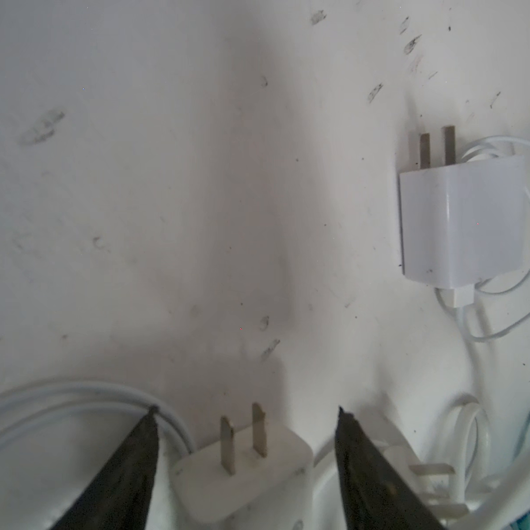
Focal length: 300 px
<question>Guess how far the white two-prong plug at pixel column 244, row 484 is from the lens. A rough figure will do.</question>
<answer>9cm.</answer>
